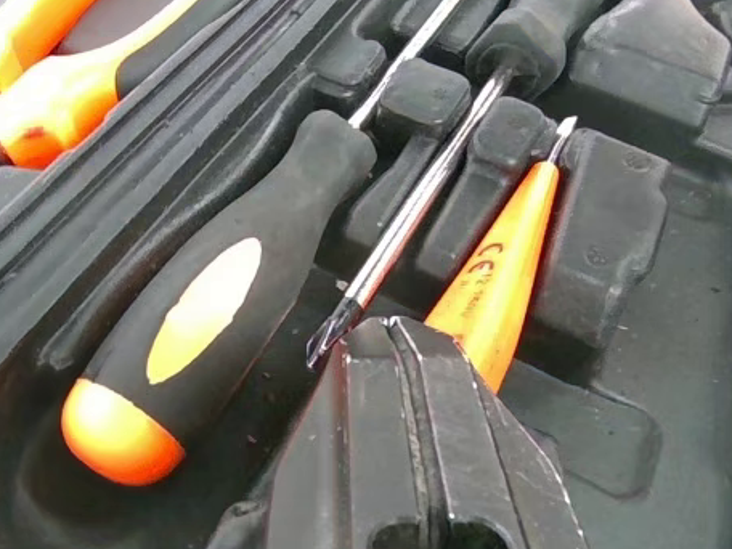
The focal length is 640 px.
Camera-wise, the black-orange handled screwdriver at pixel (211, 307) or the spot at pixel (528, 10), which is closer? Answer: The black-orange handled screwdriver at pixel (211, 307).
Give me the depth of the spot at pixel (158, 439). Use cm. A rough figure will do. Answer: 9 cm.
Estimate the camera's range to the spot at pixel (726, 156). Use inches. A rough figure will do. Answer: 6 in.
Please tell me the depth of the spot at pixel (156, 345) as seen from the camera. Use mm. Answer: 98 mm.
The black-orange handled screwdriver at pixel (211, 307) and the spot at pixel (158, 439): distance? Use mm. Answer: 22 mm.
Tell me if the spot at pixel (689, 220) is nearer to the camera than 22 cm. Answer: Yes.
